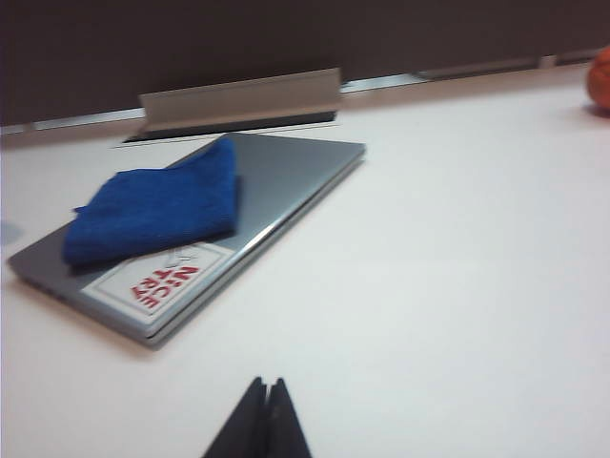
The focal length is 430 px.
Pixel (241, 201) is 0.019 metres above the work surface.
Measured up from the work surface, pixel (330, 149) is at 0.019 metres.
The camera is 0.217 metres above the work surface.
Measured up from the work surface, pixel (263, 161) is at 0.019 metres.
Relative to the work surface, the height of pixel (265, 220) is 0.018 metres.
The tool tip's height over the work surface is 0.137 metres.
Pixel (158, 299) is 0.019 metres above the work surface.
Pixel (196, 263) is 0.019 metres above the work surface.
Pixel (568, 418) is 0.000 metres above the work surface.
